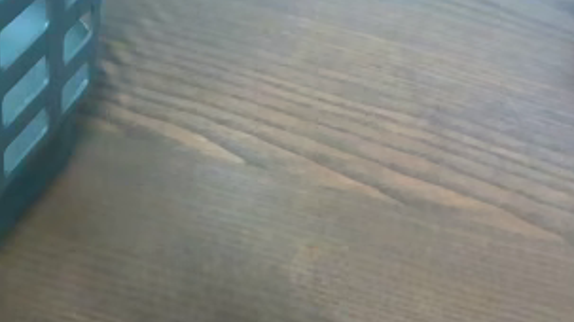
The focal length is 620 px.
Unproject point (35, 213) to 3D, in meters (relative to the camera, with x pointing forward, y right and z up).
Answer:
(0.251, -0.105, -0.022)

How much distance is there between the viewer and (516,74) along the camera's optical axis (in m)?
0.397

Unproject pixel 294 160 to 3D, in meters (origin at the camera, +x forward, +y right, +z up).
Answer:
(0.304, 0.003, 0.000)

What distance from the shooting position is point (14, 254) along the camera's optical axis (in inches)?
9.26

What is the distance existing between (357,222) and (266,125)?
0.236 ft

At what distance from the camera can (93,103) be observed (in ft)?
1.002

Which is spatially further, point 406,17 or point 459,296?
point 406,17

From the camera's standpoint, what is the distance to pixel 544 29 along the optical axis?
446 mm

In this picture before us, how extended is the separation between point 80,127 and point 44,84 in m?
0.085

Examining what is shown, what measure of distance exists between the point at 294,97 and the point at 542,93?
161mm

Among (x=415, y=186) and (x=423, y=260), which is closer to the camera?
(x=423, y=260)

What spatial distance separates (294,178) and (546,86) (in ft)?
0.640

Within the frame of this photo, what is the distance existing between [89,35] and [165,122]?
0.079 meters

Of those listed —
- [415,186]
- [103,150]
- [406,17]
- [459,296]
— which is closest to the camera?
[459,296]

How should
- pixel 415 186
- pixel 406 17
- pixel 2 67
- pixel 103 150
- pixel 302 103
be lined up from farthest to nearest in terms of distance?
pixel 406 17 > pixel 302 103 > pixel 415 186 > pixel 103 150 > pixel 2 67

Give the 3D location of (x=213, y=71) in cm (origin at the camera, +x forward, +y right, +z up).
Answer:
(34.2, -4.1, 4.8)

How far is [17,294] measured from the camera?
0.223 m

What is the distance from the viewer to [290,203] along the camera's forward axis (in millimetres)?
283

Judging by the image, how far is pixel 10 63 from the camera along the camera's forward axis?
17.9 cm

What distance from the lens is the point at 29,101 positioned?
0.660 feet

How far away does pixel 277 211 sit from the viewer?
278mm

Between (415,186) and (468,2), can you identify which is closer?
(415,186)

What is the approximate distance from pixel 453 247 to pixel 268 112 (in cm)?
11.6
